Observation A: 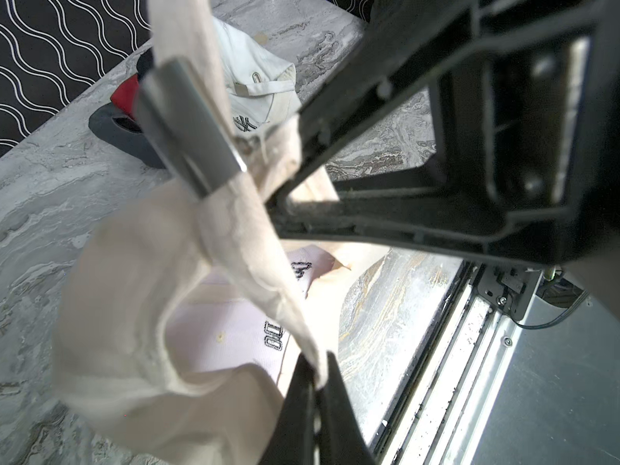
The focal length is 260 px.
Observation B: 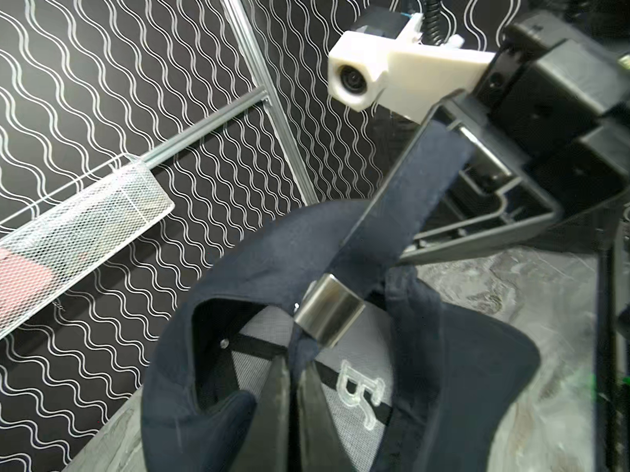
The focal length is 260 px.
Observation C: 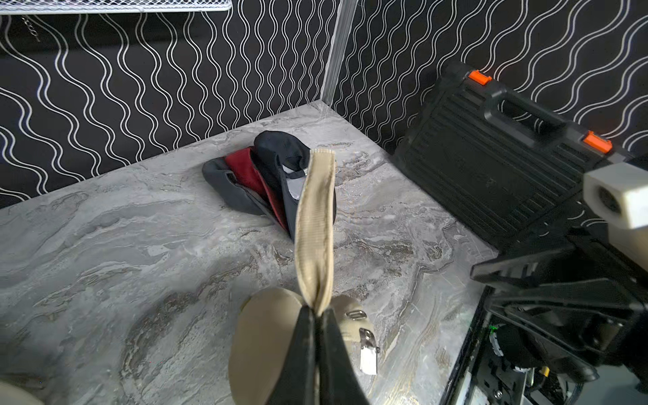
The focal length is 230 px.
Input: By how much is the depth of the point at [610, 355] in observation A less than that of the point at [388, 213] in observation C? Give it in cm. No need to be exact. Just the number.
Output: 23
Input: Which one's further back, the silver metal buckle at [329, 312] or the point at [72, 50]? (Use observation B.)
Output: point at [72, 50]
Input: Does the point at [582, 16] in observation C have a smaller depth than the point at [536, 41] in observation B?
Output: Nope.
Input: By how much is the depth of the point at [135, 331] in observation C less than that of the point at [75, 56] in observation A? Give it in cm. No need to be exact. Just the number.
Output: 13
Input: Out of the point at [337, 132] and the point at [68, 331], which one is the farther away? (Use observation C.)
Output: point at [337, 132]
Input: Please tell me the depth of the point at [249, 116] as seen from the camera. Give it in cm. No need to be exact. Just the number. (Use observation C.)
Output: 68
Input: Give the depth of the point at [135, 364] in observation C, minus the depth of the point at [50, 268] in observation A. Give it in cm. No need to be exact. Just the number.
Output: -8
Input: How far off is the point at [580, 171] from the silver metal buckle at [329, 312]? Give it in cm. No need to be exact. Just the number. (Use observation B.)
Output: 10
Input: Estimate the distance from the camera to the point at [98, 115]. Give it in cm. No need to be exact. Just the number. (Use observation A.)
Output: 37
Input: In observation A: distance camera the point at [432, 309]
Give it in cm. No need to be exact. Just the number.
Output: 37
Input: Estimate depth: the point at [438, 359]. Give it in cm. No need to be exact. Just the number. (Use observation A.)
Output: 35
